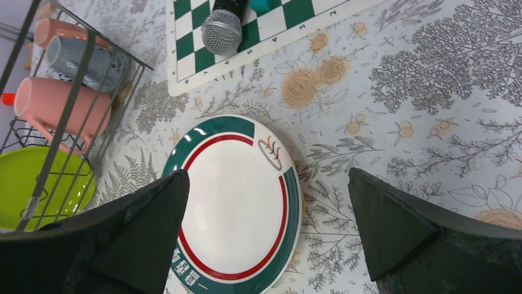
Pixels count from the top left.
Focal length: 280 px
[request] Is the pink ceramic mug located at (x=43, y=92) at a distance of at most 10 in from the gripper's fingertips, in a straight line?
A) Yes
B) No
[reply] B
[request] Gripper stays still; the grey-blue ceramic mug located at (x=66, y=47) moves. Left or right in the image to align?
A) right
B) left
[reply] A
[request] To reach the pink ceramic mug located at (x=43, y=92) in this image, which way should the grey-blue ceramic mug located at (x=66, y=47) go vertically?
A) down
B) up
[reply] A
